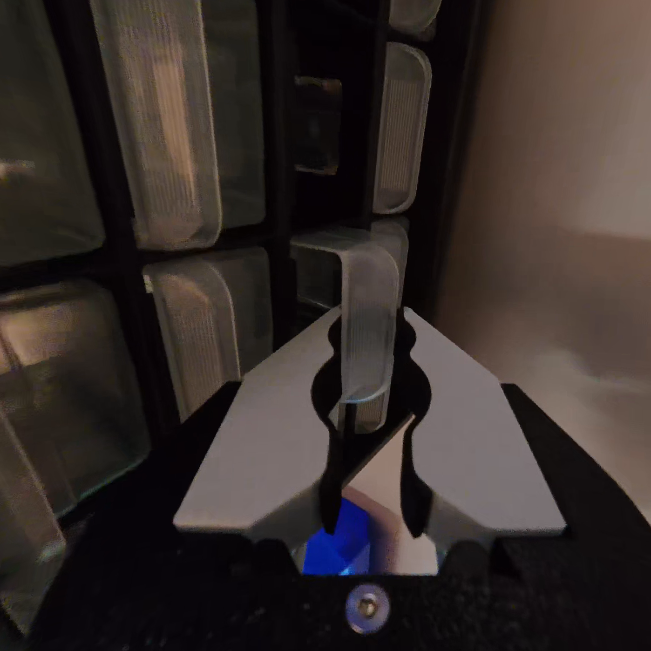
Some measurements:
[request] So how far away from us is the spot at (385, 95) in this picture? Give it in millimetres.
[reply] 137 mm
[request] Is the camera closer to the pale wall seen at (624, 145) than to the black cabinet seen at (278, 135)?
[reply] nope
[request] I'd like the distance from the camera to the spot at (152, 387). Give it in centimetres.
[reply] 10 cm
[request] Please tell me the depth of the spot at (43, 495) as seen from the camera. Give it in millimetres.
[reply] 77 mm
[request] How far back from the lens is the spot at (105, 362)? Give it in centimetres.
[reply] 9 cm
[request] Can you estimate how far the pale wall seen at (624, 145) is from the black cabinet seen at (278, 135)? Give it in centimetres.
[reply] 13 cm
